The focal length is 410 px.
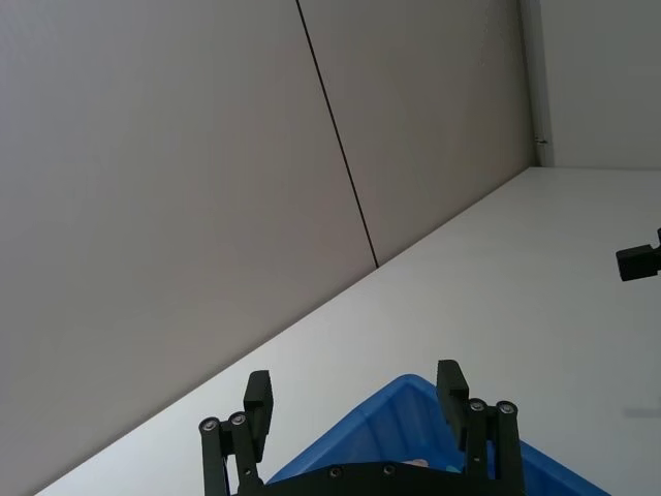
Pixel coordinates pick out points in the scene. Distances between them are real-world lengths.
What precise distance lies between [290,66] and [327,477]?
1.580 feet

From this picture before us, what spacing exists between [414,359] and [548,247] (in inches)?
10.31

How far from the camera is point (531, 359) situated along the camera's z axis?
0.39m

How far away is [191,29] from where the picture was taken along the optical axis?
1.429ft

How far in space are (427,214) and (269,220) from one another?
29.0 cm

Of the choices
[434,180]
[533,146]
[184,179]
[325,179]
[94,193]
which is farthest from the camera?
[533,146]

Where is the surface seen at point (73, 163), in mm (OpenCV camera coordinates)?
(-254, -77, 396)

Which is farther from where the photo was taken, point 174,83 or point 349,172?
point 349,172

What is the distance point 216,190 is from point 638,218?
0.56 meters

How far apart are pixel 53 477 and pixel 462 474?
19.14 inches

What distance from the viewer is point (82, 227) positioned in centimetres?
40.9

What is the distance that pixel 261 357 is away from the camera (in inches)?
20.26

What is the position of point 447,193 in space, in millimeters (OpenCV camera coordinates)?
(200, -83, 704)

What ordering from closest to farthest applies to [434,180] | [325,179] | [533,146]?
[325,179] → [434,180] → [533,146]

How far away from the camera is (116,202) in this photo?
422 millimetres

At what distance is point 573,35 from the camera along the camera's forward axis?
2.177 feet

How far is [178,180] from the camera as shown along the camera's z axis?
1.489ft

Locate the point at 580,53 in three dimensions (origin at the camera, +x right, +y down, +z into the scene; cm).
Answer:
(41.1, -31.2, 66.6)

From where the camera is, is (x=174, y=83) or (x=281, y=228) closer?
(x=174, y=83)

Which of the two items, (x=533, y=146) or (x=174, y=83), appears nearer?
(x=174, y=83)

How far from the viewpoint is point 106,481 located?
1.321ft

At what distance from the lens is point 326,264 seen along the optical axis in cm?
59.0

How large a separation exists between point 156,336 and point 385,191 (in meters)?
0.38
